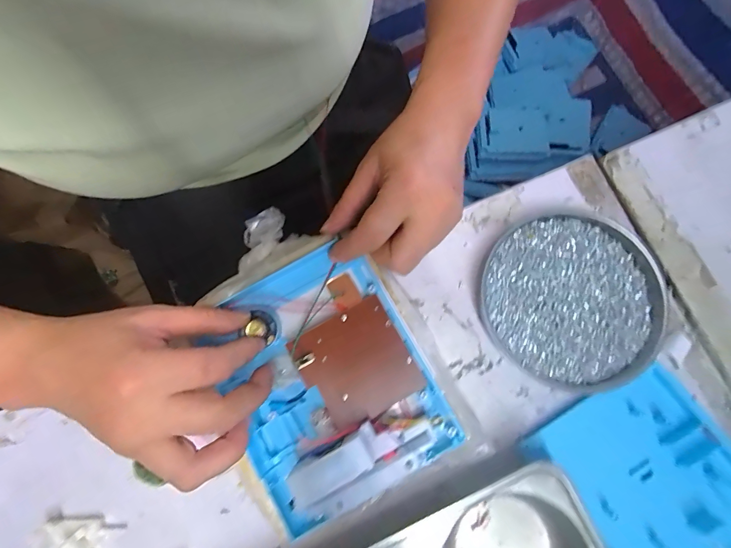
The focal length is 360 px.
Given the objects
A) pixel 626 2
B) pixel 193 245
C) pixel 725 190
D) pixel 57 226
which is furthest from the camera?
pixel 626 2

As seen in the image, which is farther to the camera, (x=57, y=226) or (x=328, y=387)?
(x=57, y=226)

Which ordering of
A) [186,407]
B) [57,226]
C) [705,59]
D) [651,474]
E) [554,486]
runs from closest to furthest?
[186,407]
[554,486]
[651,474]
[57,226]
[705,59]

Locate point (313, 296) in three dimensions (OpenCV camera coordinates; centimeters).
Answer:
(-3.9, 1.7, 27.1)

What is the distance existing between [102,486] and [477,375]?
0.304 meters

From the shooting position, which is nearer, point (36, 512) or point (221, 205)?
point (36, 512)

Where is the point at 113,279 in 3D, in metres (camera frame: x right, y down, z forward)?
(-0.554, 0.012, 0.796)

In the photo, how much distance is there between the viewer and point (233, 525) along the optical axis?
27.5 cm

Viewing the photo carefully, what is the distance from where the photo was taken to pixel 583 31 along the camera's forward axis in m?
1.053

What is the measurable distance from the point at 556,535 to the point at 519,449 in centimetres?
5.7

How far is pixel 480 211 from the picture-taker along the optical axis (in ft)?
1.019

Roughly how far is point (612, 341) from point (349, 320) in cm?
20.5

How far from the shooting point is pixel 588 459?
0.274m

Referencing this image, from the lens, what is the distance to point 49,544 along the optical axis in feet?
0.884

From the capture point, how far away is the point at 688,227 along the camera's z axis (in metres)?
0.301

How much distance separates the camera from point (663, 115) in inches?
36.86

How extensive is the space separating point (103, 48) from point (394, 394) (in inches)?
9.72

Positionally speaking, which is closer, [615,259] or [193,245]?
[615,259]

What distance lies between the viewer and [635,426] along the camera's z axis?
27.3cm

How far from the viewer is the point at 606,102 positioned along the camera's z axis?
101.4cm

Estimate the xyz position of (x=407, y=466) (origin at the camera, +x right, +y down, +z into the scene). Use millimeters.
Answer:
(26, 120, 226)

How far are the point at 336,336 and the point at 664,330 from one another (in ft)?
0.811

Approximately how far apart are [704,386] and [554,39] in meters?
1.080
